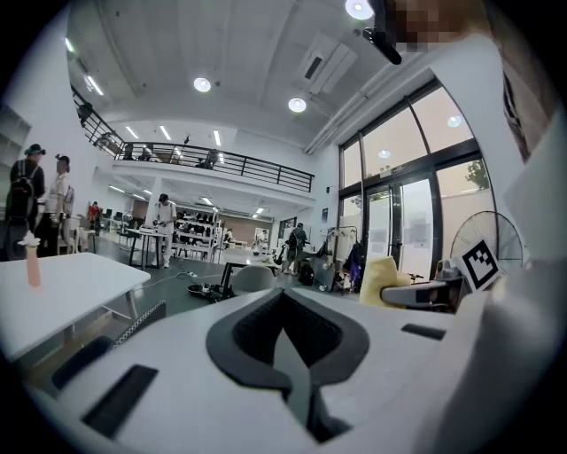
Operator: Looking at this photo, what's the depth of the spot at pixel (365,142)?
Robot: 3.21 m
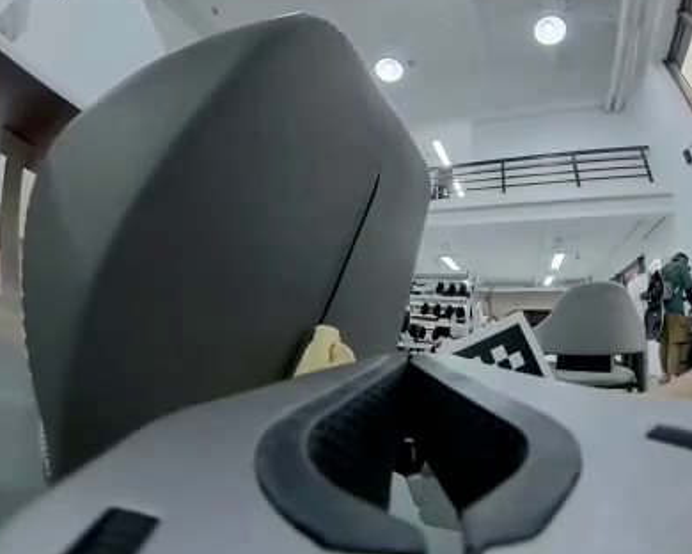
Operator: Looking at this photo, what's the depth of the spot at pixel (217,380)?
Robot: 0.19 m
